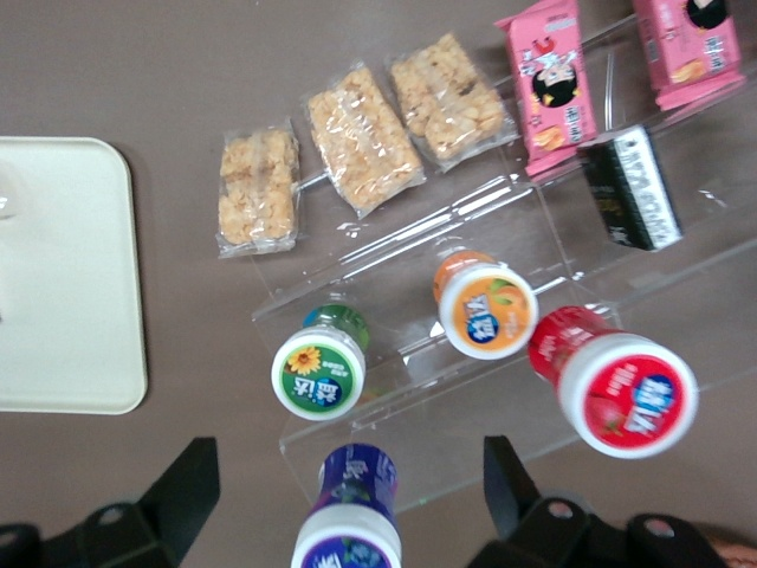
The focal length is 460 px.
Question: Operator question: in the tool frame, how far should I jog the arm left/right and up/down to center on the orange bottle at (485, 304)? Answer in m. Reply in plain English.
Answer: Move 0.067 meters right and 0.029 meters up.

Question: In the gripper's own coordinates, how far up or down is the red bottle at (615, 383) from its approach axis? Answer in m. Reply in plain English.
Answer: I'd say 0.004 meters up.

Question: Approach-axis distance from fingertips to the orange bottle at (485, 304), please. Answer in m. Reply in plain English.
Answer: Something like 0.108 meters.

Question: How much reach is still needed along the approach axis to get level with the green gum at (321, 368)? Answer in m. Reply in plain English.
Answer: Approximately 0.113 meters.

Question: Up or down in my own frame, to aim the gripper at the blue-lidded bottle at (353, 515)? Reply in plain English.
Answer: It's down in the gripper's frame.

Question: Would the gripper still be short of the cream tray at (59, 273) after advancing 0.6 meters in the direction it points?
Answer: nope

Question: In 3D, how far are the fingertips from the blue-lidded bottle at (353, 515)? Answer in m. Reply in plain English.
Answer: Something like 0.096 meters.

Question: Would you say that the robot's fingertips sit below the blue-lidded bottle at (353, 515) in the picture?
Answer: Nope.

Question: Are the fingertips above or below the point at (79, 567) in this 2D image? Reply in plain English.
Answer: The fingertips appear above the point at (79, 567) in the 2D image.

